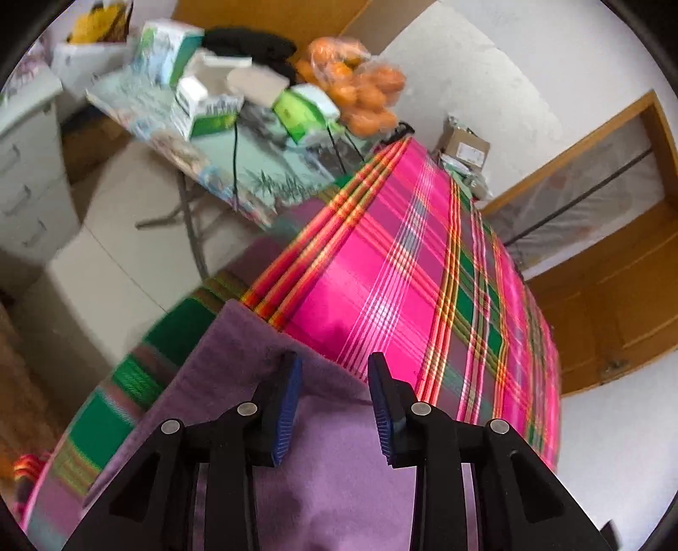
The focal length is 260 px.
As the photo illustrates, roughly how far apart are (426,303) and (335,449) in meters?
0.164

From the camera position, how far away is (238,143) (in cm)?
35.0

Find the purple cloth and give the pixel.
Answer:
(339, 488)

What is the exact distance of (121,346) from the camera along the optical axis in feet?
1.833

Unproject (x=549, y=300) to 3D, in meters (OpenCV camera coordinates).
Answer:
(1.417, 0.063, 1.327)

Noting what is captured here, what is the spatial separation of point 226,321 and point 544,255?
2094mm

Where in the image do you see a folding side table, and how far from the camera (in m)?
[271,170], 0.368 m

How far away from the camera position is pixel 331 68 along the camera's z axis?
0.438 meters

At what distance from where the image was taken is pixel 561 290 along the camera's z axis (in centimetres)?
127.4

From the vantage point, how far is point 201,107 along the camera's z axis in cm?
25.8

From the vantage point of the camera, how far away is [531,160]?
91.5 cm

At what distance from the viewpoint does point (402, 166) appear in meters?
0.344

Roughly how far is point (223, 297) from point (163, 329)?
0.039m

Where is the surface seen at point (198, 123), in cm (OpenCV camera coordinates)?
(-20.2, -24.2, 28.1)

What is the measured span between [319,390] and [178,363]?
2.94 inches

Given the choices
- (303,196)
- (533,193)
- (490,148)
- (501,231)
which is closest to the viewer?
(303,196)

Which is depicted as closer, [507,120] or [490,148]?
[507,120]

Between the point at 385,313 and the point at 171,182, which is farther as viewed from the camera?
the point at 171,182

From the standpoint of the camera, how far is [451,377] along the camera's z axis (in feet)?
0.721
